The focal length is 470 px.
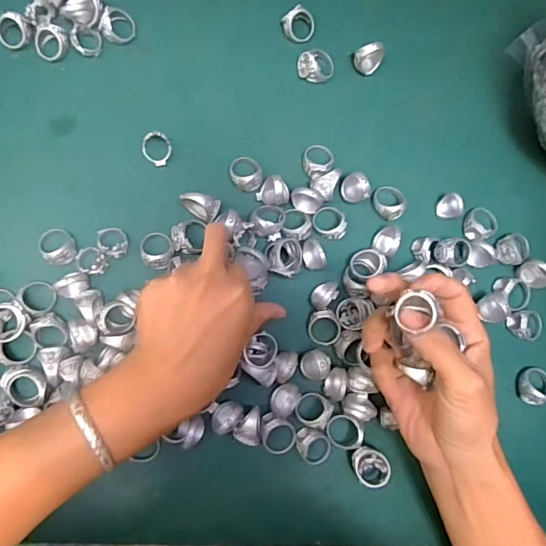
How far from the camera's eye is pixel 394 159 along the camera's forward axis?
1.343 feet

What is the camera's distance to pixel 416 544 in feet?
1.195

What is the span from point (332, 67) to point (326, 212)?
0.127 meters

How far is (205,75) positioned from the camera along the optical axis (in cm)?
39.0

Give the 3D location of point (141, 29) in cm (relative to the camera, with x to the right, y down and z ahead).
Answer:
(-11.0, -20.2, 38.5)

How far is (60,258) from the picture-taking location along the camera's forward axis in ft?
1.127

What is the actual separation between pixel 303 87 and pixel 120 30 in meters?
0.157

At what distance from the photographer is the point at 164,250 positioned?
0.359 m

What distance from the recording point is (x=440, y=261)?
1.262ft

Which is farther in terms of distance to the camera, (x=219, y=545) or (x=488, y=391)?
(x=219, y=545)

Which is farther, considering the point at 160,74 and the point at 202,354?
the point at 160,74

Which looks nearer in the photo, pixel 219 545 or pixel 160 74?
pixel 219 545

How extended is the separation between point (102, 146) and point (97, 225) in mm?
65

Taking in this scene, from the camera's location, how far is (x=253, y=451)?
35.6 centimetres

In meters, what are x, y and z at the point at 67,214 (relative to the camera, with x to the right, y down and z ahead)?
(-0.164, -0.046, 0.365)

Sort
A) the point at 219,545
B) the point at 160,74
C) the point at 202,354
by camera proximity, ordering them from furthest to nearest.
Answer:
the point at 160,74
the point at 219,545
the point at 202,354

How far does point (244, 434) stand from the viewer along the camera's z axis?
335 millimetres

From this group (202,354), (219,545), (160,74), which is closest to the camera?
(202,354)

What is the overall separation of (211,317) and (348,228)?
0.529 ft

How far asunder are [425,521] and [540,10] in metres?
0.455

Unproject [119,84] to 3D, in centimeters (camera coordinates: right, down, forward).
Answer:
(-12.5, -15.3, 37.6)

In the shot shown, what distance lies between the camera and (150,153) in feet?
1.210

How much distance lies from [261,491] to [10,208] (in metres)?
0.292
